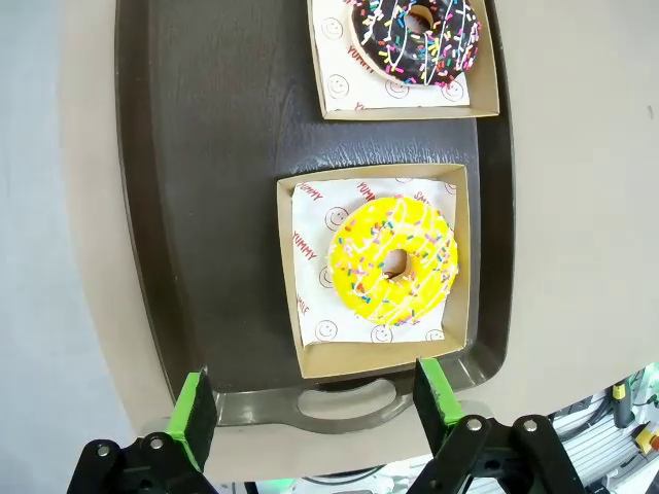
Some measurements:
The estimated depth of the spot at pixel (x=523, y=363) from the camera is 34 centimetres.
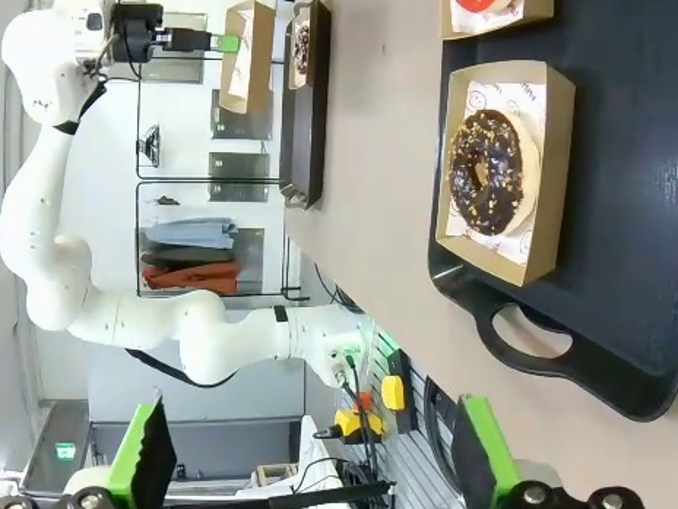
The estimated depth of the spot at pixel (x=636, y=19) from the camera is 26 centimetres.
